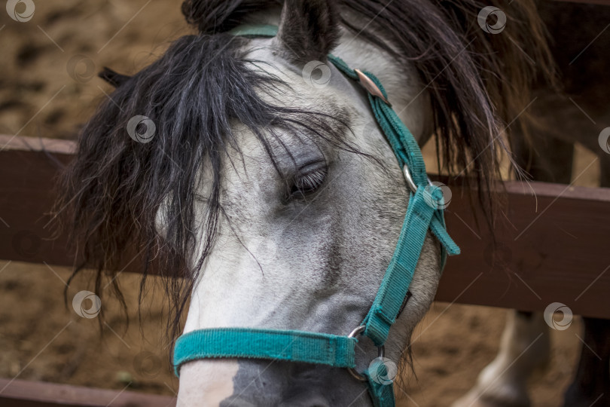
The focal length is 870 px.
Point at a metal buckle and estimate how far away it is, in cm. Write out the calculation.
Location: (379, 354)
Endpoints: (362, 380), (364, 325)
Apparent size = √((364 - 362)² + (380 - 325)²) = 55 px
True size ≈ 5.3 cm
Depth = focal length × true size / apparent size = 870 × 5.3 / 55 = 83.8 cm
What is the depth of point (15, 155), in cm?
105.6
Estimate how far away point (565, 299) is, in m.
1.036
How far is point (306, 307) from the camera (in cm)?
81.0
